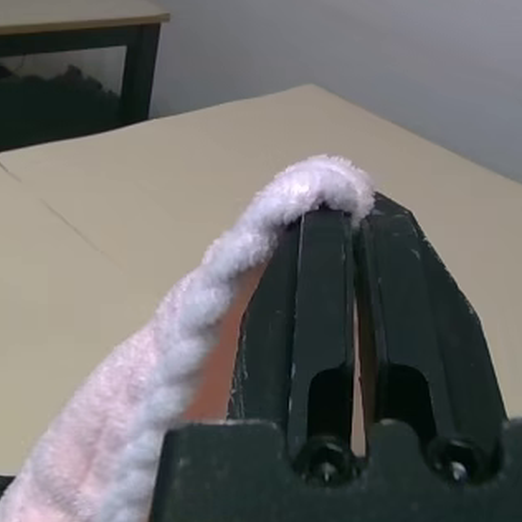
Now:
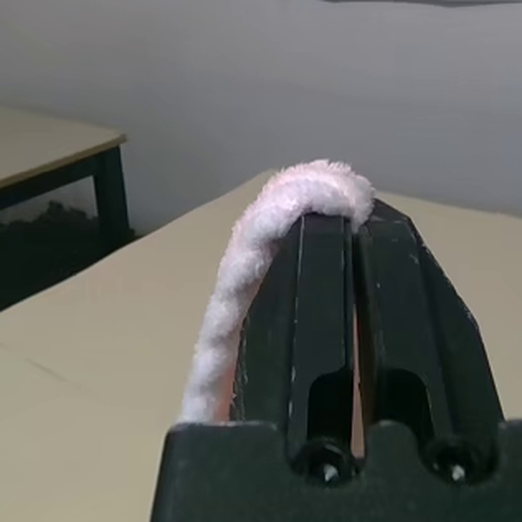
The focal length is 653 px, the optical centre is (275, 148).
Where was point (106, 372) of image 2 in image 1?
[114, 232]
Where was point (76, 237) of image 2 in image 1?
[92, 103]
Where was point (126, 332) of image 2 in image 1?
[139, 201]
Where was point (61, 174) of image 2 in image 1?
[97, 35]
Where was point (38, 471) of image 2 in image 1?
[34, 306]
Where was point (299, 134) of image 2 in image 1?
[339, 61]
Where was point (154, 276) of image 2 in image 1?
[175, 156]
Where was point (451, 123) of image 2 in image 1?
[496, 89]
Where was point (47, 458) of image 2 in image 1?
[44, 296]
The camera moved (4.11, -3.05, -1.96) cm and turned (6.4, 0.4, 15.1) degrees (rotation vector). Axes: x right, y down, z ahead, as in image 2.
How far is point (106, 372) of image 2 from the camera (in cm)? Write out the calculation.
Match in image 1: (114, 232)
Lens distortion: small
Without the rotation = (114, 232) rotated by (-6.4, -0.4, -15.1) degrees = (143, 348)
Disparity in x = 143 - 106 = 37 px
Pixels from centre = 143 - 275 = -132 px
Depth = (focal length * move right - pixels from centre * move ahead) / disparity = (653 * 4.11 - (-132) * (-1.96)) / 37 = (2683.83 - 258.72) / 37 = 2425.11 / 37 = 65.5 cm
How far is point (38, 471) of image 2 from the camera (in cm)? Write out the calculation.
Match in image 1: (34, 306)
Lens distortion: small
Without the rotation = (34, 306) rotated by (-6.4, -0.4, -15.1) degrees = (81, 447)
Disparity in x = 81 - 38 = 43 px
Pixels from centre = 81 - 275 = -194 px
Depth = (focal length * move right - pixels from centre * move ahead) / disparity = (653 * 4.11 - (-194) * (-1.96)) / 43 = (2683.83 - 380.24) / 43 = 2303.59 / 43 = 53.6 cm
